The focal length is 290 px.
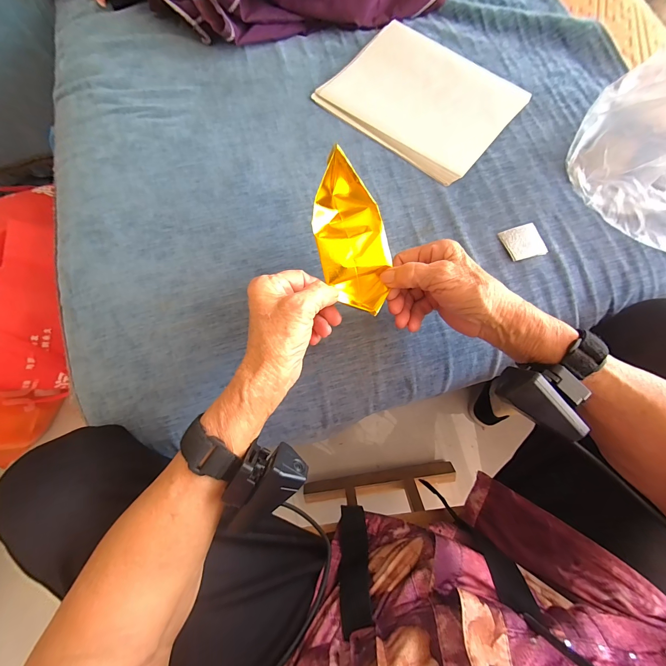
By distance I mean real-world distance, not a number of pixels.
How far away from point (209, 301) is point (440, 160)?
0.353m

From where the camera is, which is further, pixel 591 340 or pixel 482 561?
pixel 482 561

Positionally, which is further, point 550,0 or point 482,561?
point 550,0

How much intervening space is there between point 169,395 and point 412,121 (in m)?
0.481

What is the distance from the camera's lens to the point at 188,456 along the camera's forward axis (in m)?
0.214

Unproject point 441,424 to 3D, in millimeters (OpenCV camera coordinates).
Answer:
(258, 218, 693)

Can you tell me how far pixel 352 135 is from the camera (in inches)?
16.50

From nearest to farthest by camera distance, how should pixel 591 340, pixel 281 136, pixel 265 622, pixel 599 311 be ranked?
pixel 591 340
pixel 265 622
pixel 599 311
pixel 281 136

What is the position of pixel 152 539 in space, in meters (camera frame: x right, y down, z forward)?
(-0.126, 0.144, 0.204)

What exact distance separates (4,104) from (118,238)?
0.629 meters

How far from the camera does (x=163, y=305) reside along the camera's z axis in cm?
34.7

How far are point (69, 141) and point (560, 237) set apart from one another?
2.262 ft

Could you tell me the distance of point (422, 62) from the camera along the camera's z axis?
1.442 feet

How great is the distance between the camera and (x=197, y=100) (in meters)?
0.438

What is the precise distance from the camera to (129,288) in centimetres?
35.4

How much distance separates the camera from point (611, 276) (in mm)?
340

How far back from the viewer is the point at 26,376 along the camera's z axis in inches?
21.26

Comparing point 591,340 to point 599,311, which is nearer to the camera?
point 591,340

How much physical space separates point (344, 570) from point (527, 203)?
0.487m

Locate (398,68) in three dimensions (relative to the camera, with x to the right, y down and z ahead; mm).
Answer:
(98, -397, 438)

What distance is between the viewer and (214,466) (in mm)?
218

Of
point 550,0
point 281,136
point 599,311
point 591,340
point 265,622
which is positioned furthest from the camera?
point 550,0

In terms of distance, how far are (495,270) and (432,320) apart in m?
0.100
